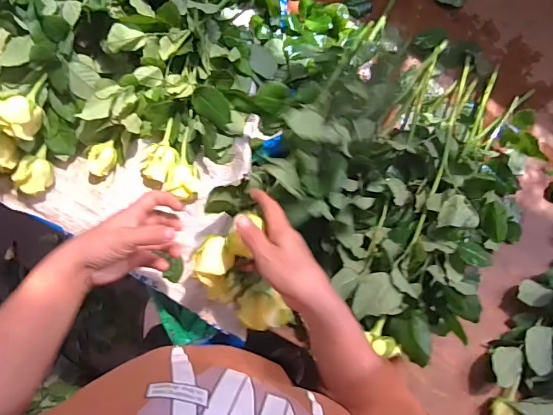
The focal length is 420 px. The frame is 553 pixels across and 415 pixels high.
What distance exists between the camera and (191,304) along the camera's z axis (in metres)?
0.524

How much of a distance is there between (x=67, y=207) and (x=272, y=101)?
0.969ft

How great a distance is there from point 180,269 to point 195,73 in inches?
10.20

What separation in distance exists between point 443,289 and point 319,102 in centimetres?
27.2

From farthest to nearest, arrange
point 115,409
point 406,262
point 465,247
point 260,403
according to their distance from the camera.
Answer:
point 465,247, point 406,262, point 260,403, point 115,409

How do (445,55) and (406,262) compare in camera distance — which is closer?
(406,262)

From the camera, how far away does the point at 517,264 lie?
2.023 feet

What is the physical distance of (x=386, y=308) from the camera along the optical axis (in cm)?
45.0

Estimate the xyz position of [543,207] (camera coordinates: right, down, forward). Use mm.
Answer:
(391, 0, 639)

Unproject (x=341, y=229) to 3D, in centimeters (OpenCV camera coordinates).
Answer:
(7.7, 2.7, 51.1)

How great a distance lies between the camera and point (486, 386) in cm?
57.2

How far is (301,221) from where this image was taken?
1.515 feet

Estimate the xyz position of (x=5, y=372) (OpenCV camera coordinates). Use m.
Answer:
(-0.225, 0.137, 0.339)

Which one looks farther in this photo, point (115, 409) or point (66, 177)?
point (66, 177)

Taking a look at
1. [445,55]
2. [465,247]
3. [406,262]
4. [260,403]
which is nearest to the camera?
[260,403]

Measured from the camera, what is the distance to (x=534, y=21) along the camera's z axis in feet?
2.367

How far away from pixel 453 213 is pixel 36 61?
50.8cm

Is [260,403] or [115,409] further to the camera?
[260,403]

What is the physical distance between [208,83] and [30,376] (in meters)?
0.396

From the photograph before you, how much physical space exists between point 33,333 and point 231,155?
30.9 cm

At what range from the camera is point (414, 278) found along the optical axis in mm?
527

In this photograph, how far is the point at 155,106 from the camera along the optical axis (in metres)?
0.520

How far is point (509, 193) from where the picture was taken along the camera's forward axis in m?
0.632
